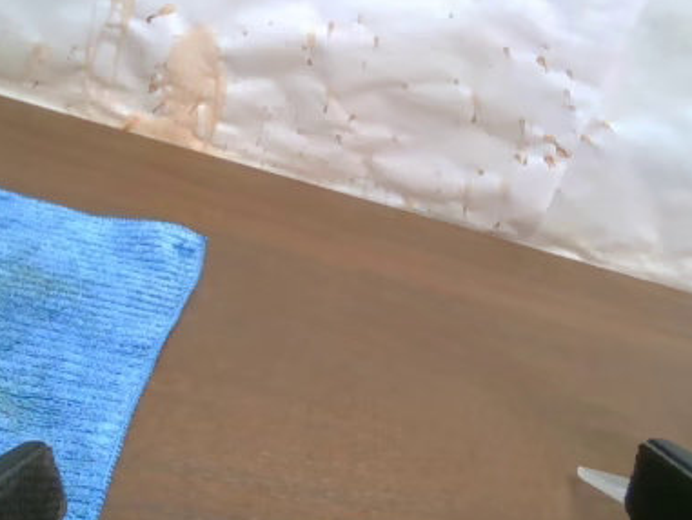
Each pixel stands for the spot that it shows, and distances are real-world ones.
[request] Distance, pixel (x=565, y=359) to pixel (x=162, y=110)?
[reply] around 44.4 centimetres
[request] Distance, pixel (x=11, y=211) to pixel (x=202, y=455)?
[reply] around 24.2 centimetres
[request] Distance, pixel (x=438, y=159) to pixel (x=387, y=260)?
[reply] around 15.1 centimetres
[request] Camera-to-pixel (x=202, y=455) range?
[reply] around 29.6 centimetres
[request] Give me the range from the camera to pixel (x=607, y=88).
[reply] around 58.9 centimetres
